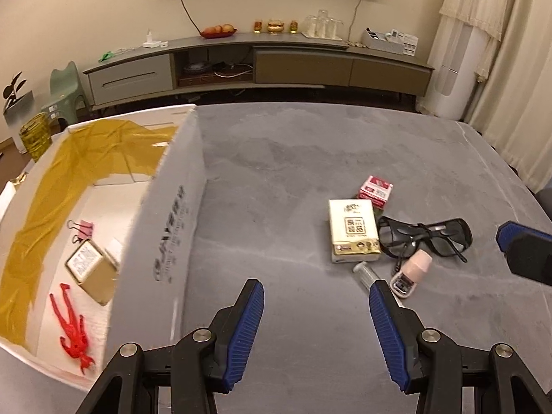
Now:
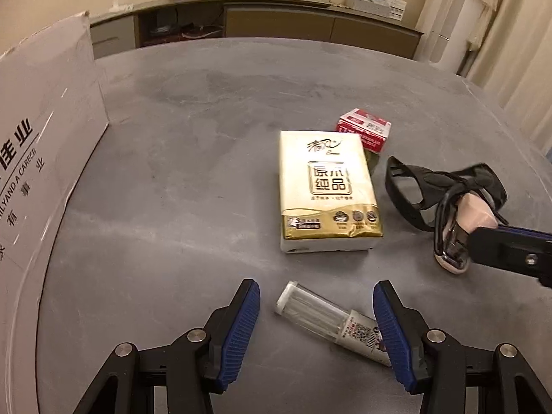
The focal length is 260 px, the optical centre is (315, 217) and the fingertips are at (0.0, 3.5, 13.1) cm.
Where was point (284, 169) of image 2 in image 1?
[332, 221]
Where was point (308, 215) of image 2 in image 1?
[345, 244]
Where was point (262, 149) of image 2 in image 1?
[316, 204]
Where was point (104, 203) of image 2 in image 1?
[224, 235]
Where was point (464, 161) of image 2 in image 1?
[444, 205]
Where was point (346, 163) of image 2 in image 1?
[363, 217]
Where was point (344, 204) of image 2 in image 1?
[362, 238]
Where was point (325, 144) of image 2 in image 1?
[352, 207]
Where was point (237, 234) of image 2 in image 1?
[310, 253]
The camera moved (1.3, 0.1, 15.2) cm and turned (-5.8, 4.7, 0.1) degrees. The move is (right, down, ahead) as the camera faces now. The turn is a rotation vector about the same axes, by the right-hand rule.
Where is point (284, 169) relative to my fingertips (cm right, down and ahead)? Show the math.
Match in image 1: (332, 221)
Lens distortion: small
Corrected for the turn = (332, 221) rotated by (5.8, -4.7, -0.1) degrees = (311, 195)
Disparity in x = 311 − 284 = 27 px
Pixels from centre = 311 − 315 = -4 px
Depth = (focal length × move right − pixels from centre × move ahead) / disparity = (260 × 1.3 − (-4) × 15.2) / 27 = (338 − (-60.8)) / 27 = 398.8 / 27 = 14.8 cm
Right of the camera = (x − centre x) × depth / focal length = (284 − 315) × 14.8 / 260 = -1.8 cm
Down from the camera = (y − centre y) × depth / focal length = (169 − 217) × 14.8 / 260 = -2.7 cm
From the fingertips = (right, down, depth) − fingertips = (-1.8, -2.7, 14.8) − (0.0, 3.5, 13.1) = (-1.8, -6.2, 1.7) cm
Between the fingers? no
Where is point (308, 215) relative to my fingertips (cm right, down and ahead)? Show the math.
Match in image 1: (345, 244)
Lens distortion: too large to triangulate
Depth by eye ≈ 13.1 cm
Right of the camera = (x − centre x) × depth / focal length = (308 − 315) × 13.1 / 260 = -0.4 cm
Down from the camera = (y − centre y) × depth / focal length = (215 − 217) × 13.1 / 260 = -0.1 cm
From the fingertips = (right, down, depth) − fingertips = (-0.4, -0.1, 13.1) − (0.0, 3.5, 13.1) = (-0.4, -3.6, 0.0) cm
Between the fingers? no
